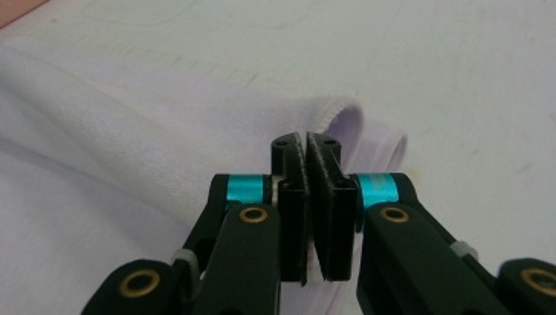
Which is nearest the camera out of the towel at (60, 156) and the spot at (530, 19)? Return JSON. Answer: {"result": "towel at (60, 156)"}
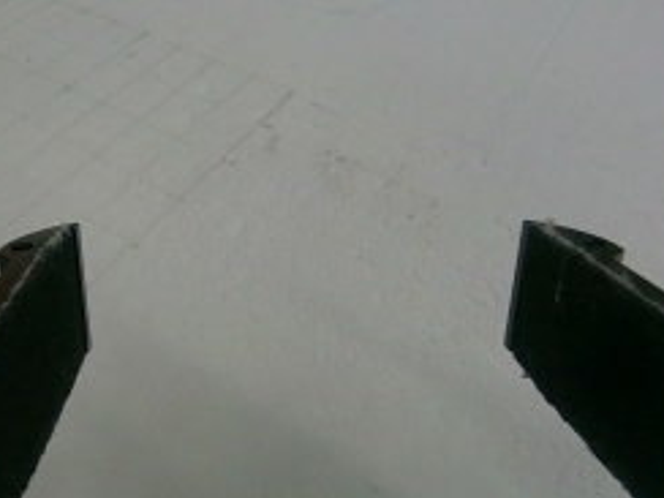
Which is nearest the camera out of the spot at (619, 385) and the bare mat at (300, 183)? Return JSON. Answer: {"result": "spot at (619, 385)"}
